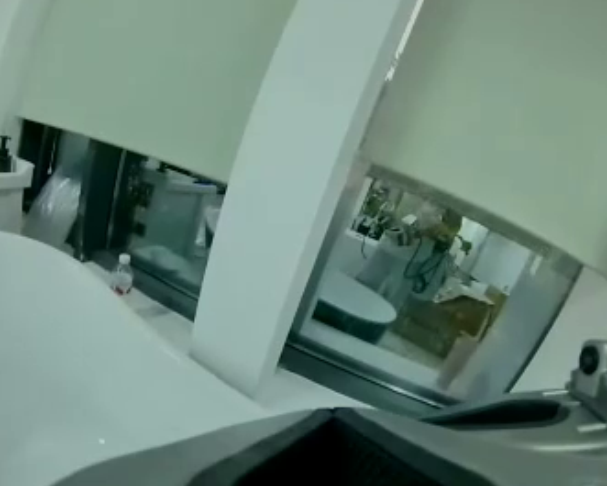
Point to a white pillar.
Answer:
(318, 145)

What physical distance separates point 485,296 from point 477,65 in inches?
28.18

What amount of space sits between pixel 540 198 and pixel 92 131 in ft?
4.727

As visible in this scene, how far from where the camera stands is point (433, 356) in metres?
0.893

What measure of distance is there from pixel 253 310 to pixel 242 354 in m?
0.127

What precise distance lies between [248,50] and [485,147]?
667 millimetres

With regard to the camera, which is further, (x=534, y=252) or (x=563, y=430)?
(x=534, y=252)

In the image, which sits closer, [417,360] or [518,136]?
[518,136]

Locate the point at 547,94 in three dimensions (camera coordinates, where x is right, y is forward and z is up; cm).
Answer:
(60.2, 51.8, 40.5)

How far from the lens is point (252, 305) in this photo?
0.618 m

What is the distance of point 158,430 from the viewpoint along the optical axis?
0.631m

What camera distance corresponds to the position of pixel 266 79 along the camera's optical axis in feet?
1.817

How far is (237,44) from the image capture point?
707 mm

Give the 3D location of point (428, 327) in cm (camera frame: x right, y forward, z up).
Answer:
(44.3, 88.9, -29.6)

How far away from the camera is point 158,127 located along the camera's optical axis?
806 millimetres

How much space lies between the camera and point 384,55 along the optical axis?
1.716ft

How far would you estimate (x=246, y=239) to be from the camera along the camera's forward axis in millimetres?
603
